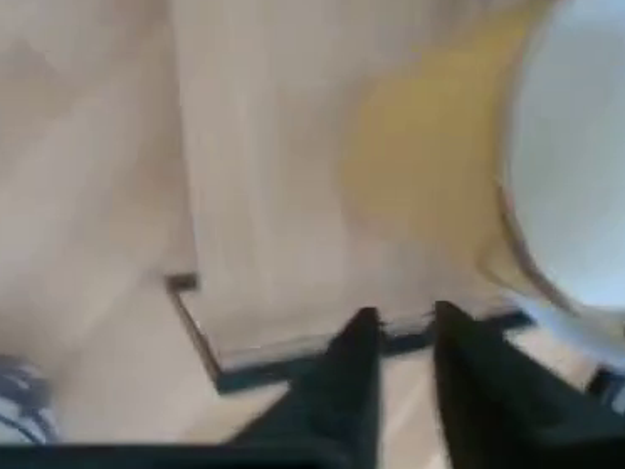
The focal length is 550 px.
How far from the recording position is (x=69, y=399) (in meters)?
0.346

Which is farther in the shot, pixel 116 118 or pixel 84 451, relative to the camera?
pixel 116 118

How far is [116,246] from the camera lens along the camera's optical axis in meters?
0.346

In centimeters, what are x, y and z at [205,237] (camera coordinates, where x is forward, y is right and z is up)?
(22.6, -4.3, -0.2)

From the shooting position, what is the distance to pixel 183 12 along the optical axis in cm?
20.9

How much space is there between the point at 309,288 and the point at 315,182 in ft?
0.153

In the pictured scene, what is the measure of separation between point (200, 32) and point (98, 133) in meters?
0.152

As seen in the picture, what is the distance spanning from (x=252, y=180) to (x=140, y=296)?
0.537 feet

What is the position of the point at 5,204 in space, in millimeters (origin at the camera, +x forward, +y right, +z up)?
(324, -178, 17)

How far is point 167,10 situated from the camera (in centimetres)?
34.3

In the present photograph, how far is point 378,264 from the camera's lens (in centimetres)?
25.1

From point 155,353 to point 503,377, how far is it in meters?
0.321

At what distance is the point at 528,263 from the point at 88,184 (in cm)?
27.8

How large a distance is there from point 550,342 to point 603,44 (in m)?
0.391

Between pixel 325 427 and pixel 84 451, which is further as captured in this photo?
pixel 325 427

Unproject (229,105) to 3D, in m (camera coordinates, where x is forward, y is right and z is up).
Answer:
(0.223, -0.033, 0.052)

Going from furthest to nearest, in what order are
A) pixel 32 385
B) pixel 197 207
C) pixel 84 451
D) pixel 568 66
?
pixel 32 385 → pixel 197 207 → pixel 568 66 → pixel 84 451

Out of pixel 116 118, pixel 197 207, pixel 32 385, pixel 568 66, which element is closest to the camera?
pixel 568 66

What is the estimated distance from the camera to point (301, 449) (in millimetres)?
34

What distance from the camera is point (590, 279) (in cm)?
14.8

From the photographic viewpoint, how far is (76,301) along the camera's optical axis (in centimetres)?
34.2

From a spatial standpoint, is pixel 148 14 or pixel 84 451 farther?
pixel 148 14

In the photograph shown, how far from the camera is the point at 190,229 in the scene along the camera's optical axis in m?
0.360
